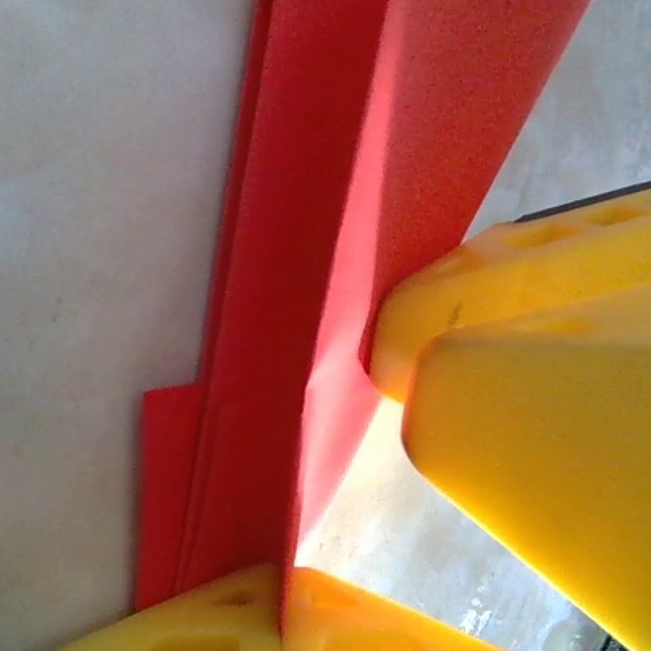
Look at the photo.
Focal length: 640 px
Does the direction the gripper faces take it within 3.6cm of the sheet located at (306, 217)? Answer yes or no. no
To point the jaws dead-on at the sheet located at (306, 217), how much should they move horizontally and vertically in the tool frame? In the end effector's frame, pointing the fingers straight at the sheet located at (306, 217) calls for a shift of 0.3cm right and 5.4cm up.
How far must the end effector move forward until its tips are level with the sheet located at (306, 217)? The approach depth from the fingertips to the sheet located at (306, 217) is about 0.8cm.
